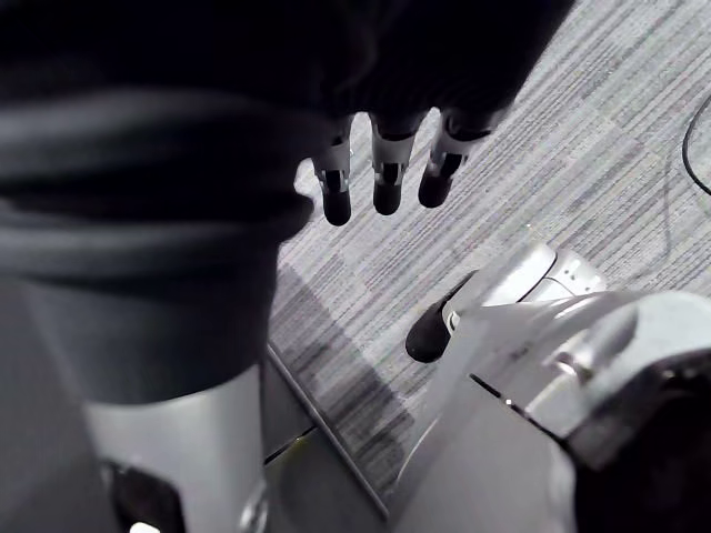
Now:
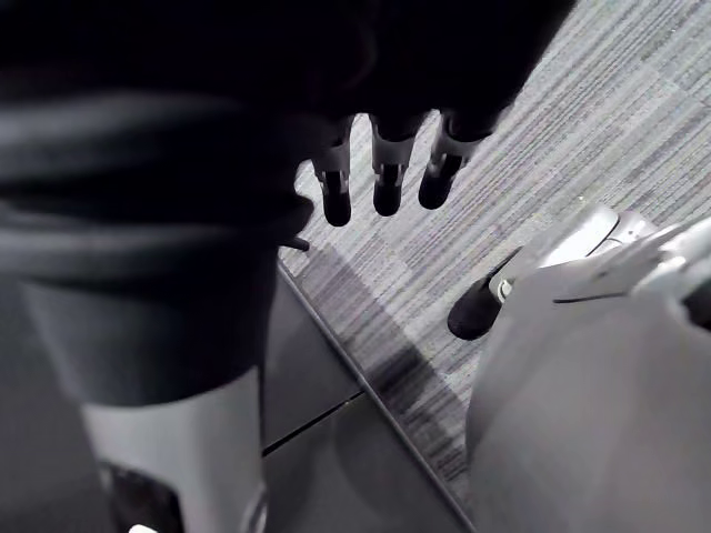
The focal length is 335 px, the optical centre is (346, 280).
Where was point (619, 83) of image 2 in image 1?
[561, 119]
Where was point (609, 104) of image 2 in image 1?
[553, 139]
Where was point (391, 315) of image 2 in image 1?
[350, 338]
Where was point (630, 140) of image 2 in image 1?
[572, 172]
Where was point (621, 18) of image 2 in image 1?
[564, 58]
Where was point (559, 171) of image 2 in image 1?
[508, 199]
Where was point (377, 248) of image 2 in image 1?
[336, 269]
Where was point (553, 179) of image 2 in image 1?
[503, 207]
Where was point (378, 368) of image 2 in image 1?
[336, 393]
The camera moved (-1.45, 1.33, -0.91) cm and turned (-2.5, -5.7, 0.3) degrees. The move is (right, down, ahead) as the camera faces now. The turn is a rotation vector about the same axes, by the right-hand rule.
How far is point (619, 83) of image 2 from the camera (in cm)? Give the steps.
Same point in image 1: (561, 119)
Lens distortion: small
With the camera's turn undone = (561, 119) rotated by (2.5, 5.7, -0.3) degrees = (616, 86)
Shift in x = 616 - 619 = -3 px, too small to triangulate
Depth by eye: about 48.6 cm
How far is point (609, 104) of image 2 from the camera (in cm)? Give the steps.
Same point in image 1: (553, 139)
Lens distortion: small
With the camera's turn undone = (553, 139) rotated by (2.5, 5.7, -0.3) degrees = (606, 109)
Shift in y = 109 - 104 = 5 px, too small to triangulate
Depth by eye: about 49.1 cm
